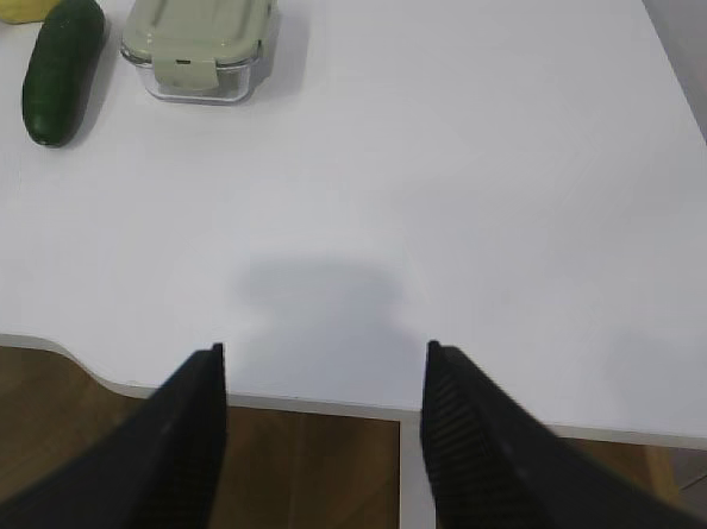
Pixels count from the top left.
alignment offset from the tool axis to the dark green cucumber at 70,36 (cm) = 18.8 to the left; 4.5 up
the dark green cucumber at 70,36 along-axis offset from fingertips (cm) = 39.4
